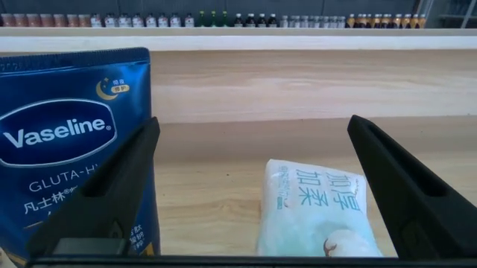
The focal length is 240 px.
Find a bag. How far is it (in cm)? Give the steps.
Location: (315, 223)
Edges: (261, 207), (366, 209)
Span in the image = √((366 − 261)² + (209 − 207)²) = 105 px
True span ≈ 8.5 cm
Depth = focal length × true span ÷ span in the image = 240 × 8.5 ÷ 105 = 19.4 cm
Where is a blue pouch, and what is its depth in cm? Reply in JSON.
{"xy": [60, 141], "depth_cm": 9.9}
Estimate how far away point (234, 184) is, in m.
0.313
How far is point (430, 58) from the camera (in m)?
0.415
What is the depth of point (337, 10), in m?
1.642
